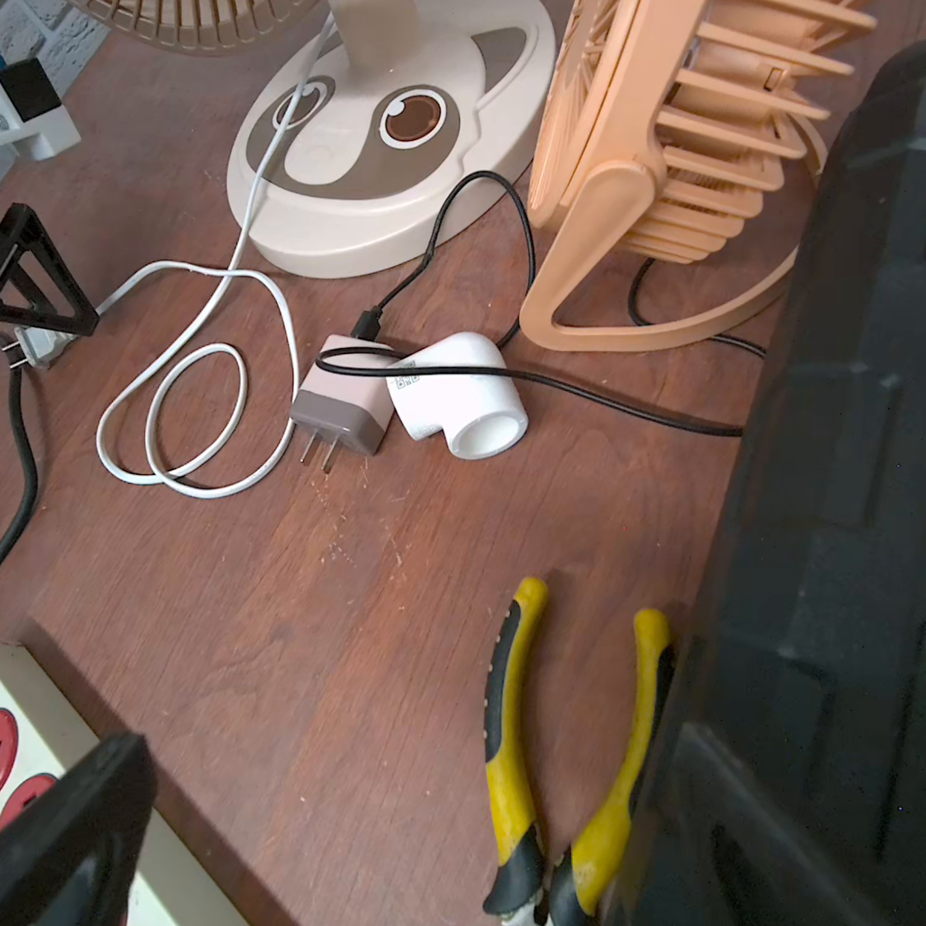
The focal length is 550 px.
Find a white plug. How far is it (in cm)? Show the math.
Location: (467, 406)
Opposite edges: (432, 346), (482, 458)
Size in the image = √((482 - 432)² + (458 - 346)²) = 123 px
Physical size ≈ 4.8 cm
Depth = focal length · physical size / size in the image = 550 · 4.8 / 123 = 21.5 cm
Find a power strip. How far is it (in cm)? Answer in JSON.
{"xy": [0, 732], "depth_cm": 24.3}
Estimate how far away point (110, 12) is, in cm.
23.9
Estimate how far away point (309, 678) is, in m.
0.23
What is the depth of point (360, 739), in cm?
21.2
